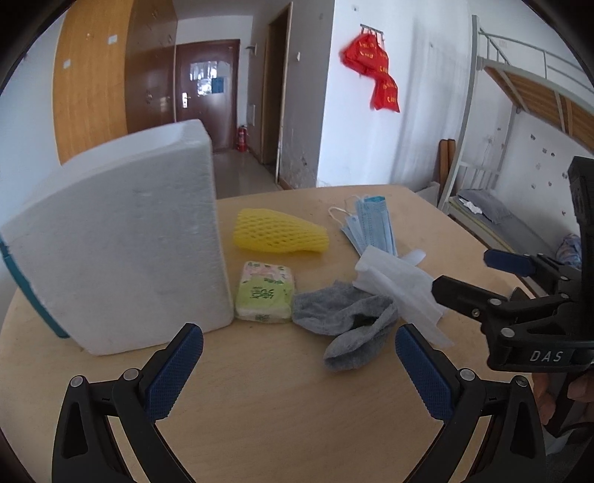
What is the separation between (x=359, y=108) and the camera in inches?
51.23

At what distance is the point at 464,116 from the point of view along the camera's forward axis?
0.891m

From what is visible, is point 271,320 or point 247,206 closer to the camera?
point 271,320

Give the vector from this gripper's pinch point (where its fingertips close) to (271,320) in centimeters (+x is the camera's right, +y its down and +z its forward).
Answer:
(-2.4, 2.1, 6.9)

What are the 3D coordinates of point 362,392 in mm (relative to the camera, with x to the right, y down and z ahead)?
(52, 107, 157)

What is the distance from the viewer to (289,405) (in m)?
0.147

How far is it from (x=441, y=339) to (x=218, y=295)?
0.672 feet

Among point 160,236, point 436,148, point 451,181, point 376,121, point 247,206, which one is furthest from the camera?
point 436,148

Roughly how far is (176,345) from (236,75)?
400.1cm

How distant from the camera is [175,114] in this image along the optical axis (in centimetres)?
267.3

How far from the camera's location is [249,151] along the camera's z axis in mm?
3354

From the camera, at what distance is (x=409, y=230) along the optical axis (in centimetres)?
35.5

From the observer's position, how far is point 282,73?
2001 millimetres

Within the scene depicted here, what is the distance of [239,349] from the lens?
18.2cm

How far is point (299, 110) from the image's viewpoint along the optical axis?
5.043ft

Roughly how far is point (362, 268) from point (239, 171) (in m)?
2.735

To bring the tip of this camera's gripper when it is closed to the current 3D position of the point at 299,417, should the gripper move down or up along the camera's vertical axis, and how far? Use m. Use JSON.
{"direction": "down", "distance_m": 0.082}

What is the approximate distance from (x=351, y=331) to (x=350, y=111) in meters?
1.584

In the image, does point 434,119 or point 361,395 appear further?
point 434,119

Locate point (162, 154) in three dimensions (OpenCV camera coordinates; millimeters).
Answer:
(-68, -52, 90)

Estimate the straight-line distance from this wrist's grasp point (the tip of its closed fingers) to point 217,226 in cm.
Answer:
7.5

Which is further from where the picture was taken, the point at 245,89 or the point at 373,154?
the point at 245,89

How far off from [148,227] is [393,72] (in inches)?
74.03

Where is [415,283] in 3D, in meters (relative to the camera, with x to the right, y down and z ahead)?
(0.122, 0.025, 0.215)

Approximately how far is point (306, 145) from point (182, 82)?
273.4 centimetres

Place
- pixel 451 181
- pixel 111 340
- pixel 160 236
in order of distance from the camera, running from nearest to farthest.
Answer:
pixel 160 236
pixel 111 340
pixel 451 181

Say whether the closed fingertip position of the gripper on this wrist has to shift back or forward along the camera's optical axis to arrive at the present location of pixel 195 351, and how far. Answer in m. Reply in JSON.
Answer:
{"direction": "back", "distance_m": 0.036}
